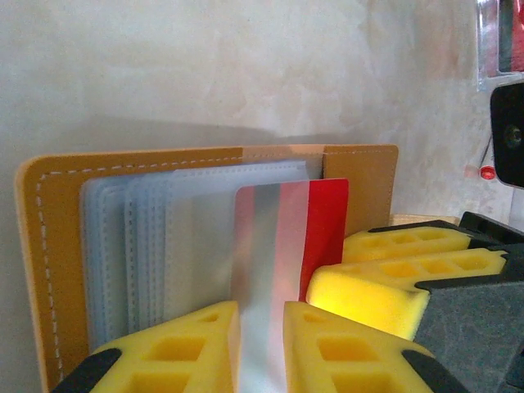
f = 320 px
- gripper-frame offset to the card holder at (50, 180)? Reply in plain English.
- 4.2 cm left, 4.7 cm up and 1.0 cm back to get there.
